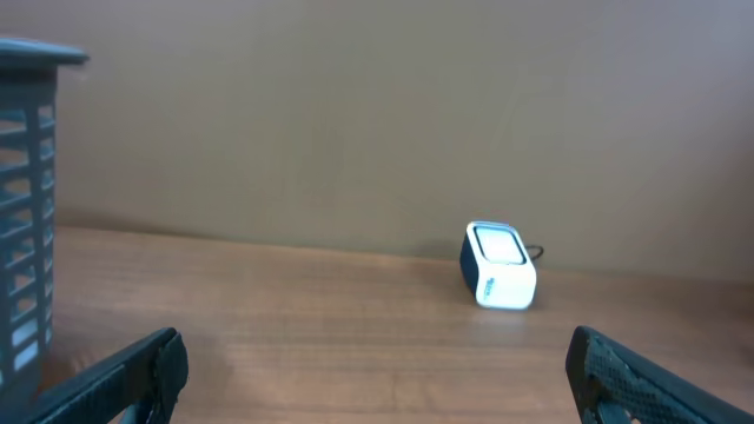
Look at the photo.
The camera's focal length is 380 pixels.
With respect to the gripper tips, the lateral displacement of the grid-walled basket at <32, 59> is 8.4 inches to the left.
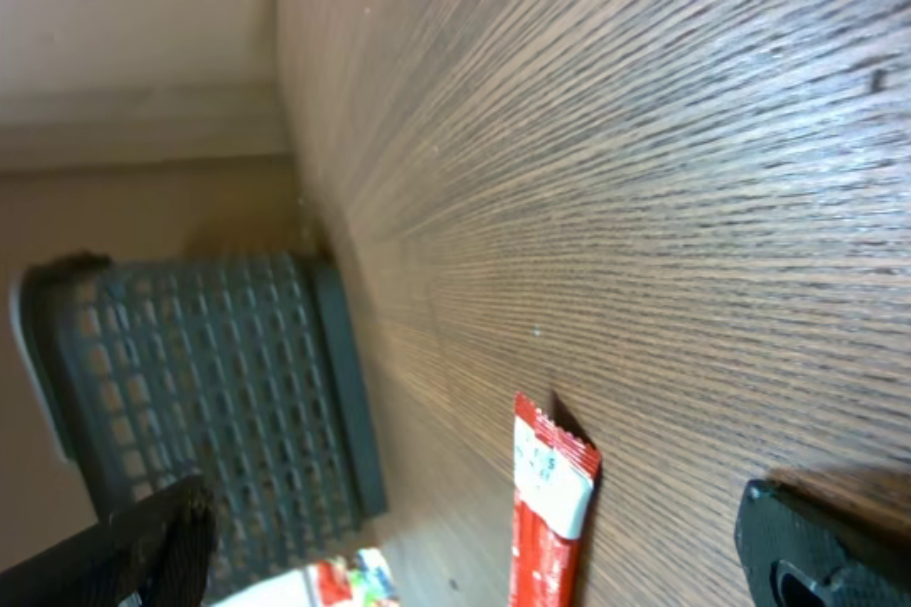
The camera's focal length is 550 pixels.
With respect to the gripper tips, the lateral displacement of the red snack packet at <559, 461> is 0.9 inches to the right.
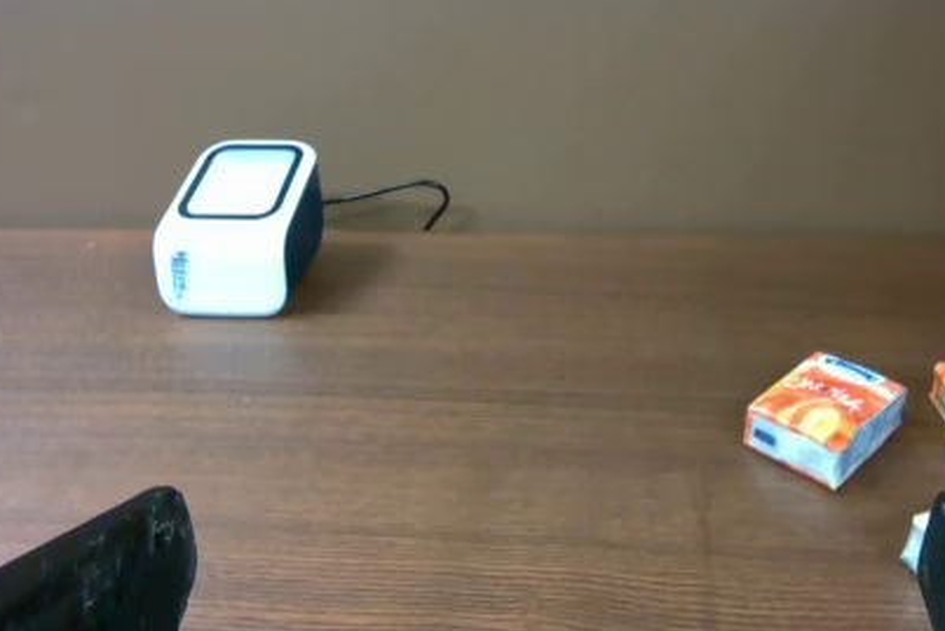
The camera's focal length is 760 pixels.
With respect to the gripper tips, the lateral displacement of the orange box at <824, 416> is 5.0 inches to the right.
